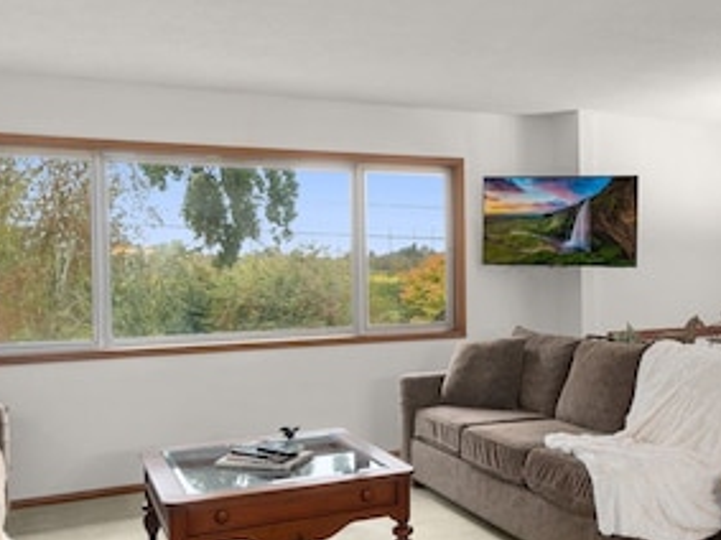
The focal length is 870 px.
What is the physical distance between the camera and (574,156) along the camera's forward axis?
5.96 meters

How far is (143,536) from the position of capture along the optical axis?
4439 mm

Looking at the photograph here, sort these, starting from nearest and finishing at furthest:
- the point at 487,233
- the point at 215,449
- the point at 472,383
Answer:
the point at 215,449
the point at 472,383
the point at 487,233

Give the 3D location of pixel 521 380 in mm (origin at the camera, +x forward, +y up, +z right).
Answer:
(4970, -647, 944)

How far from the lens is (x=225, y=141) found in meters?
5.46

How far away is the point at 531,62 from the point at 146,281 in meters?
2.61

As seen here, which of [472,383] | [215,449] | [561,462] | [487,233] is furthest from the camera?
[487,233]

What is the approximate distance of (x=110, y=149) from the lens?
5.26 m

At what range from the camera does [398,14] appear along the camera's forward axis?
3.77 m

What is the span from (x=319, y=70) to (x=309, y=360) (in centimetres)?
184

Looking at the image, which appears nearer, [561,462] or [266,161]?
[561,462]

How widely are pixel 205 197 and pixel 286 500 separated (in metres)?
2.60

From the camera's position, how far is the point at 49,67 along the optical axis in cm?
490

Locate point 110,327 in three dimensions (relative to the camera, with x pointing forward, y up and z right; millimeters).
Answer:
(5330, -335, -1420)

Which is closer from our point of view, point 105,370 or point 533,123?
point 105,370

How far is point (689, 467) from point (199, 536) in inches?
76.5

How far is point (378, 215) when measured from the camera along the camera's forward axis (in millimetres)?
5905

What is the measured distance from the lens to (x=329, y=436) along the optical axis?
4.36 meters

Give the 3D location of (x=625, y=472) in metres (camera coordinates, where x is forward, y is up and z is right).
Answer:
(3.32, -0.81, 1.05)

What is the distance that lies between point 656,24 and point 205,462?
2.84 meters

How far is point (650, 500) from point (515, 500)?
74 cm

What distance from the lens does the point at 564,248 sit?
5788 millimetres

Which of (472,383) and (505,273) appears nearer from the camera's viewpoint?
(472,383)
